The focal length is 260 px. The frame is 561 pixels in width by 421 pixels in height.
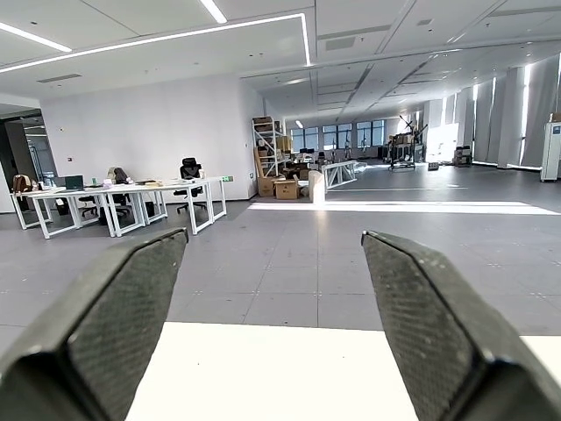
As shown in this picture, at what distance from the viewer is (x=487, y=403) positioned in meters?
0.050

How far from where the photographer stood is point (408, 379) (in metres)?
0.070

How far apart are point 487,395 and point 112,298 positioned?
0.079 meters

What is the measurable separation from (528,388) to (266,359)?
0.449 m

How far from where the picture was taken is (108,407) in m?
0.061

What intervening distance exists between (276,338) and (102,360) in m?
0.465

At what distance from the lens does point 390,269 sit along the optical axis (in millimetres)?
75

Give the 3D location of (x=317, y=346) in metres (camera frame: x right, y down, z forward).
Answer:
(0.066, 0.212, 0.460)

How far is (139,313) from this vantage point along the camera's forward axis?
0.234 ft

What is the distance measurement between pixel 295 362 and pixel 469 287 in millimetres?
426

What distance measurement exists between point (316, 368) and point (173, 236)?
0.402 meters

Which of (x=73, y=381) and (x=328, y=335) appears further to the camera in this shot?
(x=328, y=335)

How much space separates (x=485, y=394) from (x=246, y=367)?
1.433 ft

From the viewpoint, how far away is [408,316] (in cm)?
6.6

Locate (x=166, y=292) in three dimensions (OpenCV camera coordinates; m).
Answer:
(-0.038, 0.023, 0.089)

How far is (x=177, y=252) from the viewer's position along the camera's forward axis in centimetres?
9.9

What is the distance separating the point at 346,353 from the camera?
1.442ft

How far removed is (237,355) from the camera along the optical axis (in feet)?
1.491

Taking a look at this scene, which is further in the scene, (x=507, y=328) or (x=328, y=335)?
(x=328, y=335)

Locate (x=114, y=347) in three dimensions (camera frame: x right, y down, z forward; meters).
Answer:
(-0.039, 0.029, 0.063)
